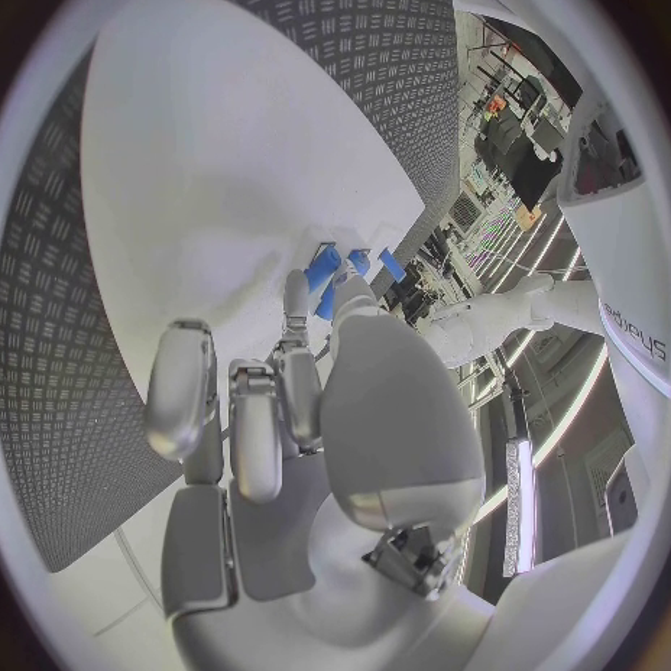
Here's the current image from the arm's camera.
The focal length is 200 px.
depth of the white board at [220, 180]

About 5.5 centimeters.

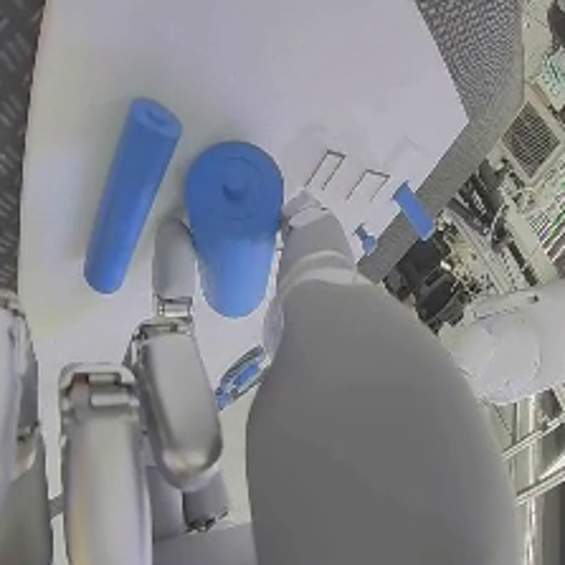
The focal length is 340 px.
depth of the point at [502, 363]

About 37.3 centimeters.

